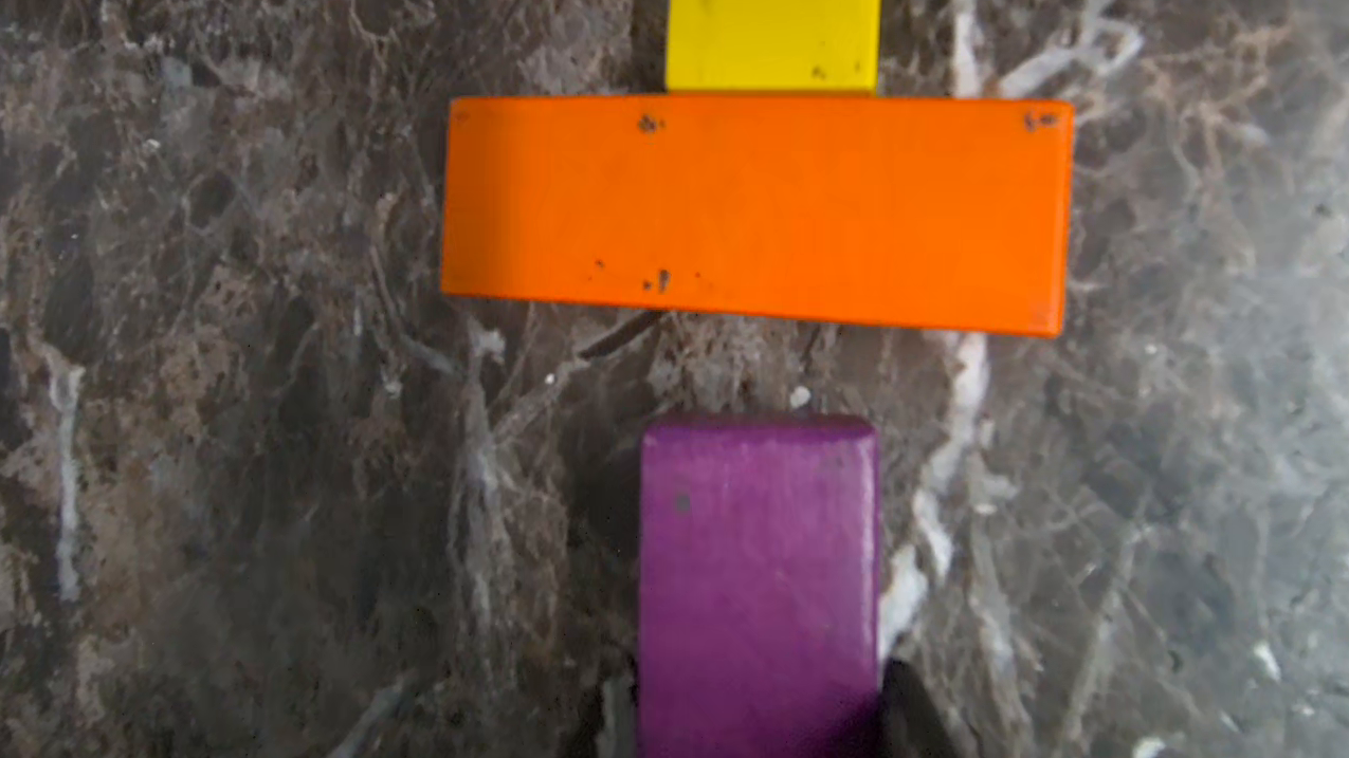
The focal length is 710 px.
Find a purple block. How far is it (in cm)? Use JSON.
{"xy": [758, 557], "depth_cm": 8.6}
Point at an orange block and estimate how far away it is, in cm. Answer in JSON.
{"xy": [752, 215], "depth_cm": 9.8}
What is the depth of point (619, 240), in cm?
10.2
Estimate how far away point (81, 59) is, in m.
0.14
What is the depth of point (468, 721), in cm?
12.0
